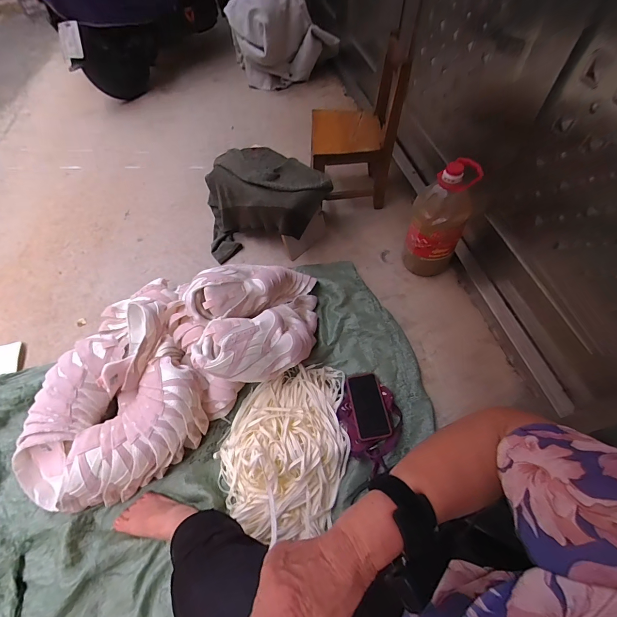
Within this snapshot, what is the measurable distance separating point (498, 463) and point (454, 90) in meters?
1.159

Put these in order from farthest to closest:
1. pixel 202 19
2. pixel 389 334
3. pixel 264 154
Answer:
1. pixel 202 19
2. pixel 264 154
3. pixel 389 334

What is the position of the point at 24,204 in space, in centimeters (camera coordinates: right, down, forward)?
(-125.2, -45.6, 146.2)

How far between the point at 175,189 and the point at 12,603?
1335 millimetres

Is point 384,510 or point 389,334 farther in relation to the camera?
point 389,334

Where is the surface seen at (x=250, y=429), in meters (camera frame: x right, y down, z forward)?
(-0.140, 0.292, 0.802)

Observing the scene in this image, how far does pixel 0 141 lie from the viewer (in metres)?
1.769

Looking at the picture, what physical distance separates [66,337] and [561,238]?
1.455 metres

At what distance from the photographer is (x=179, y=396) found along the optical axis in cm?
73.7

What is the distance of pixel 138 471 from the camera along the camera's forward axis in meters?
0.725

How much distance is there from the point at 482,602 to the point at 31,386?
1134 millimetres

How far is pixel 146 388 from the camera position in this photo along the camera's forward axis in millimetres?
746

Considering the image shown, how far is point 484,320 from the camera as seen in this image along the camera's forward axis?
1.018 metres

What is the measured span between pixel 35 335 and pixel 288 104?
1572 mm

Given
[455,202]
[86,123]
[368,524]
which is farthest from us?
[86,123]

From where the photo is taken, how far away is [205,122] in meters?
1.692

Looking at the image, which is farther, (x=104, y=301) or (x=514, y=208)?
(x=104, y=301)

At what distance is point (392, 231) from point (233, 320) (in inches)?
30.60

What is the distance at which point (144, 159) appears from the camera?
5.181 feet

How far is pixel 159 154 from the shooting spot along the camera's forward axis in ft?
5.208

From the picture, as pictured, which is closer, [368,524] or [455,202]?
[368,524]

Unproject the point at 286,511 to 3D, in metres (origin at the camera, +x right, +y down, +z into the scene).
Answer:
(-0.048, 0.437, 0.714)

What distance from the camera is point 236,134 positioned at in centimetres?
160.4
